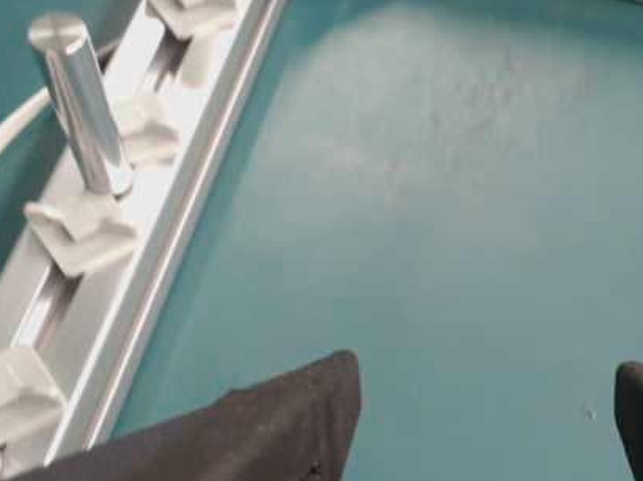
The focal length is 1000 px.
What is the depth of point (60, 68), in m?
0.207
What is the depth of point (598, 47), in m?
0.329
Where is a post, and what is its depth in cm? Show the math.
Location: (76, 80)
Endpoints: (57, 115), (105, 97)
Apparent size = √((105 - 57)² + (115 - 97)²) = 51 px
Actual size ≈ 1.1 cm
Depth = focal length × actual size / apparent size = 1000 × 1.1 / 51 = 21.6 cm
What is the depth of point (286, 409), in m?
0.134
